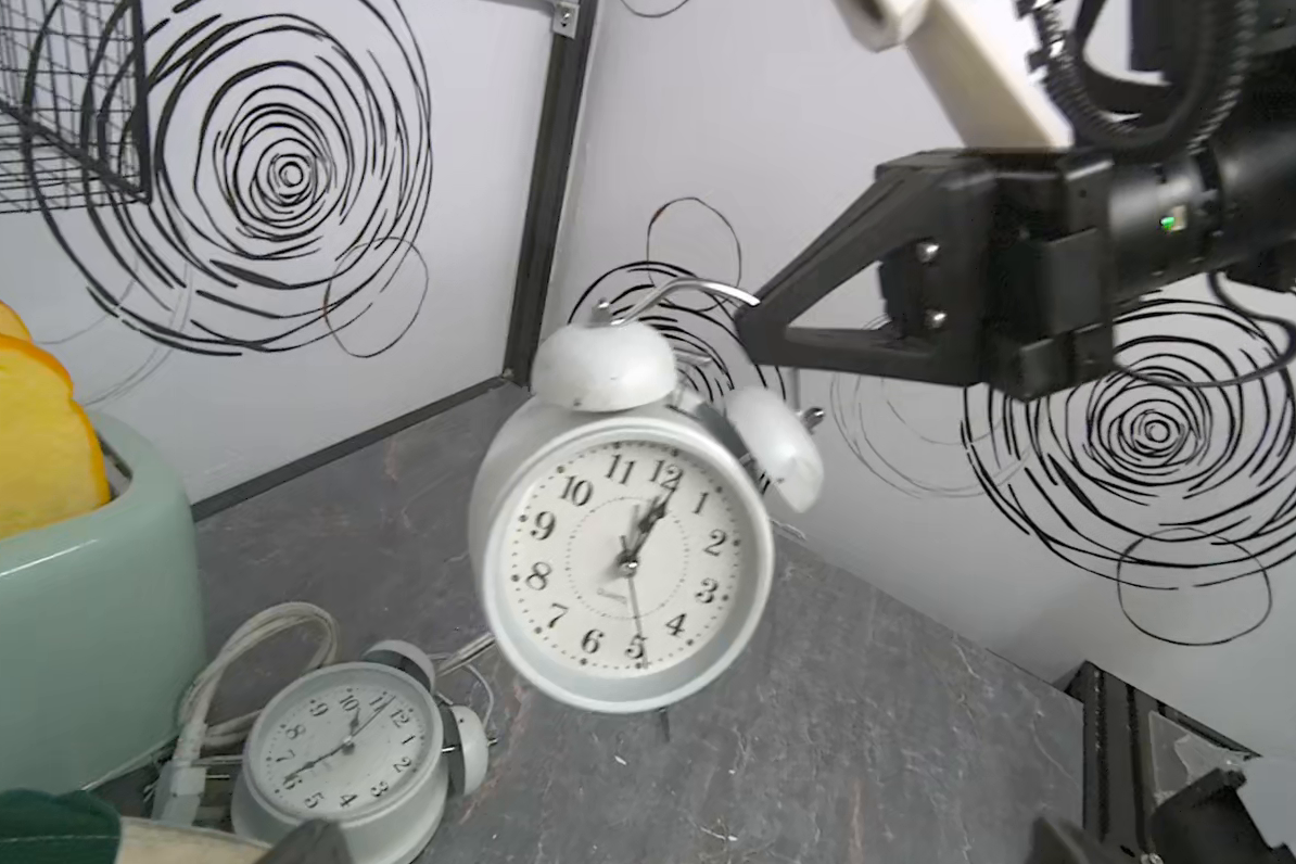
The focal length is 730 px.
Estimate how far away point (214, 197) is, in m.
0.546
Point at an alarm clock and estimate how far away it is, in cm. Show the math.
Location: (620, 518)
Edges: (502, 428), (774, 552)
Span in the image = sqrt((774 - 502)^2 + (552 - 428)^2) = 299 px
Actual span: about 10.2 cm
Distance = focal length * actual span / span in the image = 730 * 10.2 / 299 = 24.9 cm
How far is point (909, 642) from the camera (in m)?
0.699
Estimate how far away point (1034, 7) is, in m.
0.216
